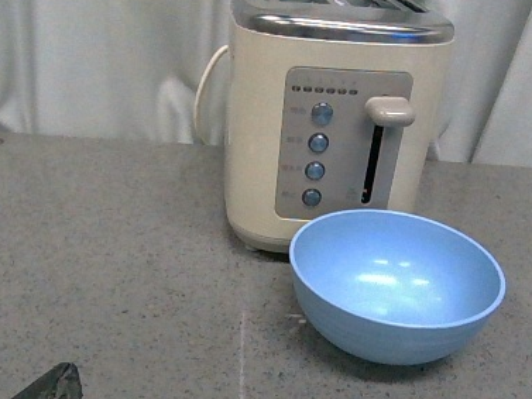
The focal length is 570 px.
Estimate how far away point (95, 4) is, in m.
0.596
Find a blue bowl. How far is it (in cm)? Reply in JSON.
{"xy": [395, 286], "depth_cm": 42.1}
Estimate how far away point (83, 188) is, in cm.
56.6
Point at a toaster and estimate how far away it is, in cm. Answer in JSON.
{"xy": [339, 61], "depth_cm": 37.0}
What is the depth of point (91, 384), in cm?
33.6
